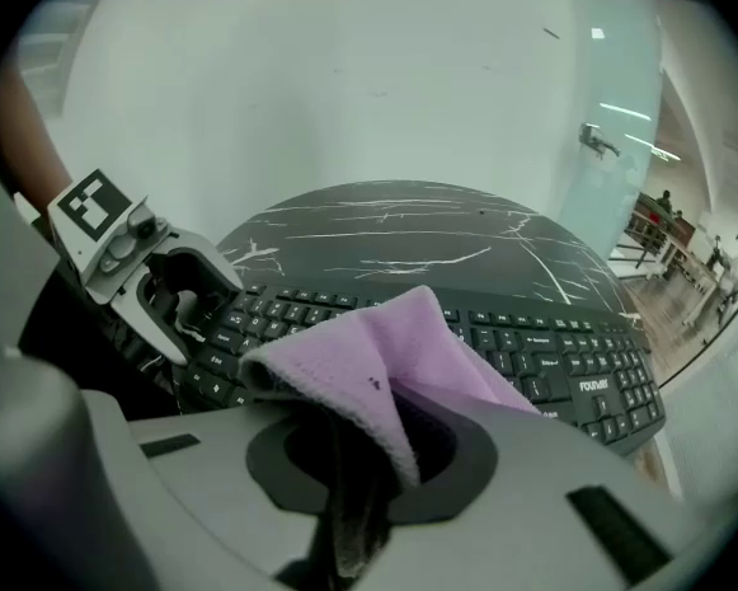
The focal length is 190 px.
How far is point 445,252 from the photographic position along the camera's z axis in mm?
258

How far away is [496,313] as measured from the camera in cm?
14.6

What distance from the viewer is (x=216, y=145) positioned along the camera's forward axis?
41.7 cm

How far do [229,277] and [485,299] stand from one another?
0.259 m

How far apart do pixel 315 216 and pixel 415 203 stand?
0.745 feet

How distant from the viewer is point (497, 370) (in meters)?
0.112

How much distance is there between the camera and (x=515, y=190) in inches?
23.59

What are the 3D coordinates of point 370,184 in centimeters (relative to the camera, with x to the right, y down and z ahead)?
(0.3, -34.8, 55.1)

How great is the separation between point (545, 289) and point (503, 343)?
15.3cm

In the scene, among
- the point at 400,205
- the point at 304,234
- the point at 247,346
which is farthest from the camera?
the point at 400,205

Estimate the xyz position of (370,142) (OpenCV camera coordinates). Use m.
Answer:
(0.002, -0.474, 0.499)

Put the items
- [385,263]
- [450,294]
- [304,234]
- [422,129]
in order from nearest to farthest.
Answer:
[450,294] < [385,263] < [304,234] < [422,129]

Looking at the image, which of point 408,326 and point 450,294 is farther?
point 450,294

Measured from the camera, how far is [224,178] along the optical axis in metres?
0.489

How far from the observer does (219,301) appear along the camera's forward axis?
0.202 metres

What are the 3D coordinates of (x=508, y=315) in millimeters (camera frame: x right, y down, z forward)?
(120, 18, 143)

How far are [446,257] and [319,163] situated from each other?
0.529 metres

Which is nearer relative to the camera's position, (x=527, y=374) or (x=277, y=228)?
(x=527, y=374)

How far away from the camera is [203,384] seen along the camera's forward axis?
0.110 meters

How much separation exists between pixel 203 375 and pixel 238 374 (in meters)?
0.033

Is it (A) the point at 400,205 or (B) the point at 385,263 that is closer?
(B) the point at 385,263

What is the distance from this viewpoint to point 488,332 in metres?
0.133

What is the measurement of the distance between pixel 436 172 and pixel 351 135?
1.013 ft
